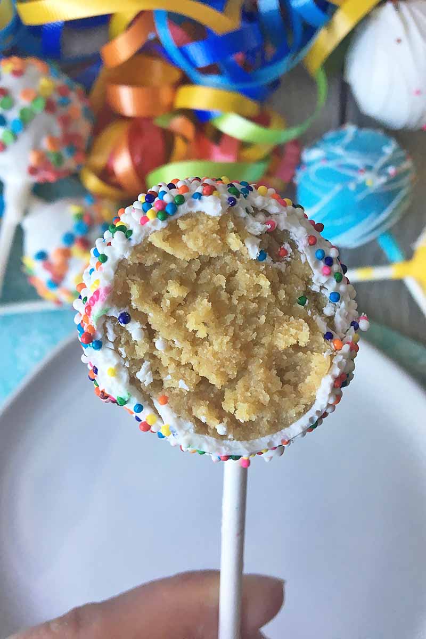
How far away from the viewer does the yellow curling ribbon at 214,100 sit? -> 28.5 centimetres.
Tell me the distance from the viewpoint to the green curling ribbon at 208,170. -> 28.6 centimetres.
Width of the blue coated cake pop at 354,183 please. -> 3.7 centimetres.
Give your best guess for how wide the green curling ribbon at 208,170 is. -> 0.5 centimetres.
